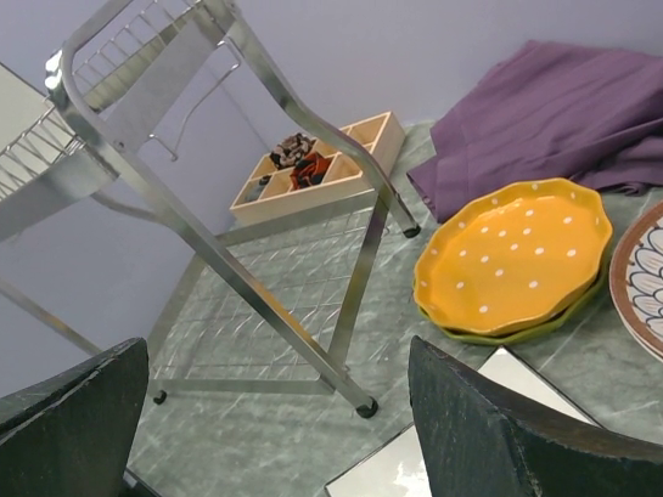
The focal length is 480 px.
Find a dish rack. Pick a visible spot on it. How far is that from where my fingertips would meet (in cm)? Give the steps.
Where the fingertips would meet: at (275, 348), depth ≈ 14.9 cm
Dish rack: at (104, 145), depth ≈ 30.4 cm
Forward = object depth - fingertip depth = 30.4 - 14.9 = 15.5 cm
Right of the fingertips ≈ -11.5 cm
Down from the fingertips ≈ -11.1 cm
Distance = √(forward² + right² + down²) = √(15.5² + (-11.5)² + (-11.1)²) = 22.3 cm
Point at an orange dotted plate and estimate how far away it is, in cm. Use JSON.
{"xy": [517, 255], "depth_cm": 48.3}
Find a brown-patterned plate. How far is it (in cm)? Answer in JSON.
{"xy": [641, 266], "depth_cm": 39.2}
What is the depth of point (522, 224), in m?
0.50
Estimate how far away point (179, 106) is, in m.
0.97
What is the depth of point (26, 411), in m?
0.09
